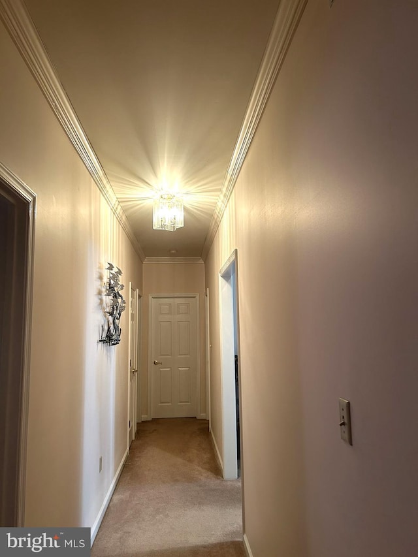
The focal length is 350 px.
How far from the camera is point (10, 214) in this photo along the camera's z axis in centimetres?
142

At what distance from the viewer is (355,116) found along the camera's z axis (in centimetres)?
84

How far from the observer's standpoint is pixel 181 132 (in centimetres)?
210

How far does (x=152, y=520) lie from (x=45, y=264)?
2.18 metres

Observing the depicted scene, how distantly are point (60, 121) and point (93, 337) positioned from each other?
1399 mm

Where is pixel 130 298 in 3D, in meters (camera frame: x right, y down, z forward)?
(-0.94, 0.23, 4.14)

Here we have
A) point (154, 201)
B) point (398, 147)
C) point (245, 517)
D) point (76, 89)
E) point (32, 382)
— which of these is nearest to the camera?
point (398, 147)

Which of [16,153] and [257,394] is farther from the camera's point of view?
[257,394]

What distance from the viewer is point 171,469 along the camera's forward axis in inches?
141

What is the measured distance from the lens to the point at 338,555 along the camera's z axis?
37.3 inches

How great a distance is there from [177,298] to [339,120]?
4.94 m

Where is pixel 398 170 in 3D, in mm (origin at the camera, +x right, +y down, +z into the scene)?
(373, -212, 681)

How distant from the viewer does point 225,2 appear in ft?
4.11

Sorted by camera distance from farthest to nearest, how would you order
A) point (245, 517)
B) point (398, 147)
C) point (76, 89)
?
1. point (245, 517)
2. point (76, 89)
3. point (398, 147)

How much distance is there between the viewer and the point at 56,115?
1763mm

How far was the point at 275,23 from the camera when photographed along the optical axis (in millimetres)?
1327

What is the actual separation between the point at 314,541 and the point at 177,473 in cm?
270

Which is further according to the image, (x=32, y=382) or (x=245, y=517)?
(x=245, y=517)

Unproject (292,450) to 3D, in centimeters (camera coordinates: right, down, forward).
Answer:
(32, 67, 134)

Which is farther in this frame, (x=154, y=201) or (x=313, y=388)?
(x=154, y=201)

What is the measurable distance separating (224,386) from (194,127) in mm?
2417

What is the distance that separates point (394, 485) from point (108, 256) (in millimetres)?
2693

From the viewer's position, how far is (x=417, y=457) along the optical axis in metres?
0.64
